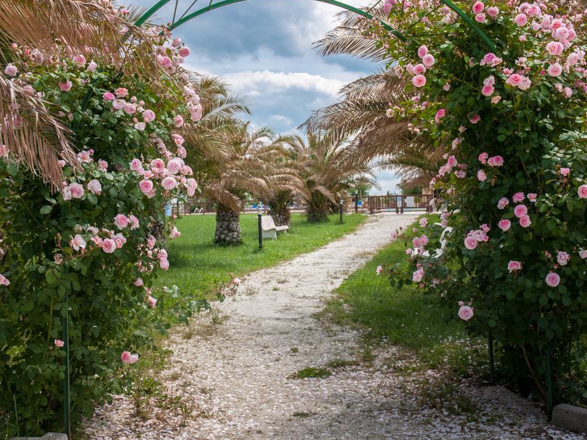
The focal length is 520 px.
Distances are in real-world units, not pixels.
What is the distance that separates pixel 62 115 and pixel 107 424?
2.14 meters

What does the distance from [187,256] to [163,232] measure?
885 cm

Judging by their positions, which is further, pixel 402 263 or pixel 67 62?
pixel 402 263

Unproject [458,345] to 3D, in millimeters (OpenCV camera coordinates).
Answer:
(1647, 1254, 5230)

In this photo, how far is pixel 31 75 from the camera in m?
3.36

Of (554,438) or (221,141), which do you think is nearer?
(554,438)

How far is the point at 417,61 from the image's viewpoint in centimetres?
402

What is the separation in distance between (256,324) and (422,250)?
317 centimetres

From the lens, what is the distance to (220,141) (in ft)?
35.6

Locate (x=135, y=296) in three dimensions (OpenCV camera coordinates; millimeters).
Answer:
(-1092, 532, 3618)

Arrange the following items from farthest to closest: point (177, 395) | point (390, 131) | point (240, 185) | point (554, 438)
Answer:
point (240, 185) > point (390, 131) > point (177, 395) > point (554, 438)

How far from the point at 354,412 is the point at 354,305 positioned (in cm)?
343

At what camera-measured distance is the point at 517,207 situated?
3340 mm

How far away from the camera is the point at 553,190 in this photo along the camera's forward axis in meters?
3.45

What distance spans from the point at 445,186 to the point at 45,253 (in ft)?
9.91

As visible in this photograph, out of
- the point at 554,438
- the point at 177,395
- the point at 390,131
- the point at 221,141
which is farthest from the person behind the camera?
the point at 221,141

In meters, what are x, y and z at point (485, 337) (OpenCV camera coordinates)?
(1.39, 0.85, 3.79)

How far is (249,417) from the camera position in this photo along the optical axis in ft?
12.9

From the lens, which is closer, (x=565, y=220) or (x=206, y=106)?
(x=565, y=220)

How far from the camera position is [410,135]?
9218 millimetres

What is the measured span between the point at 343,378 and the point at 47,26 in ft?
11.7

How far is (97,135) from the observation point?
3.32m

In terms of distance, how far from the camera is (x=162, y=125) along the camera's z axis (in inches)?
150
